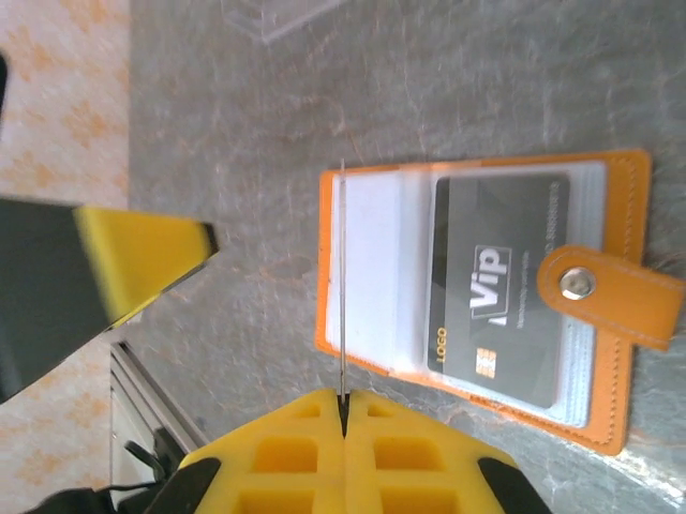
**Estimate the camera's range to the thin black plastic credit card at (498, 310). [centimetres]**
16.4

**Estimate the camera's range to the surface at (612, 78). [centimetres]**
14.0

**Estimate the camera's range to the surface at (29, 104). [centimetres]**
48.9

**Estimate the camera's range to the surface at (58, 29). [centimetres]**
49.2

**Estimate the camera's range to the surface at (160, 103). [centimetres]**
43.8

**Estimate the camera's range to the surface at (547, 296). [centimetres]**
13.2

